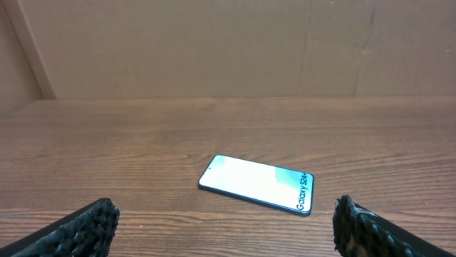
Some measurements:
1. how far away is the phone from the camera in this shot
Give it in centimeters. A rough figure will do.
32
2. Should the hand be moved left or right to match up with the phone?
right
